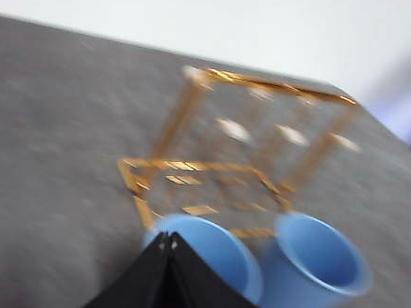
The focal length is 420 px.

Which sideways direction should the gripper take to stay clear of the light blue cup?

left

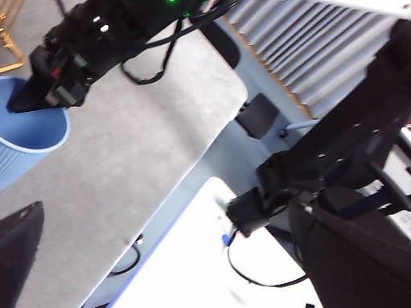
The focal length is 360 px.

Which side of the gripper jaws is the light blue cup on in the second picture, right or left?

left

